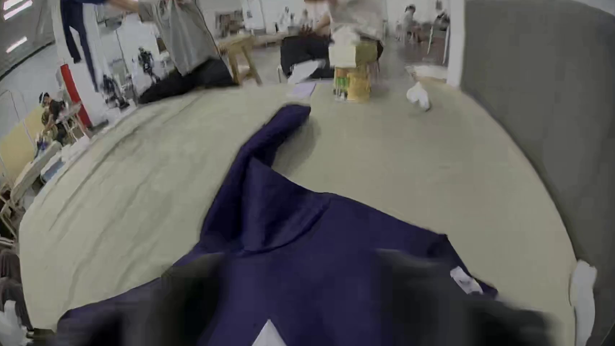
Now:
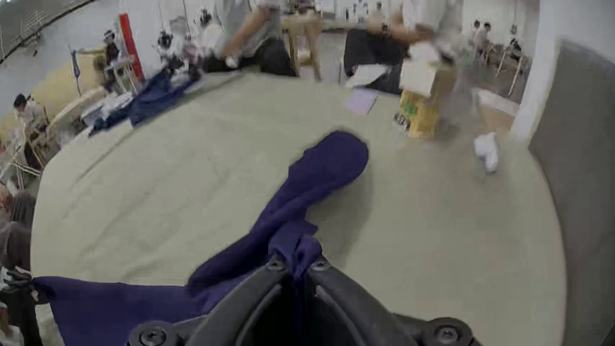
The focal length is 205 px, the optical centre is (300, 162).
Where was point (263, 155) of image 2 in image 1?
[228, 142]
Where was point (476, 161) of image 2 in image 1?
[410, 105]
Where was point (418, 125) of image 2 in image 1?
[354, 92]
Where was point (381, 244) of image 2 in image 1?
[344, 172]
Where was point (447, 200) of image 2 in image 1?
[391, 134]
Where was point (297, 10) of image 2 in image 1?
[228, 32]
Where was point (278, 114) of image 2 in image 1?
[232, 113]
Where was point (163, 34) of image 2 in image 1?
[105, 77]
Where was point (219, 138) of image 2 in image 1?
[185, 142]
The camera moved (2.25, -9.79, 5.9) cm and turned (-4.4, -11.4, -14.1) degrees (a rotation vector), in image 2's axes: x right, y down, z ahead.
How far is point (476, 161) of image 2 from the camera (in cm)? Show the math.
Same point in image 1: (410, 105)
Lens distortion: too large to triangulate
Depth by eye ≈ 36.8 cm
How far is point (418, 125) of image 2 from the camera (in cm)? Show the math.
Same point in image 1: (354, 92)
Lens distortion: too large to triangulate
Depth by eye ≈ 44.8 cm
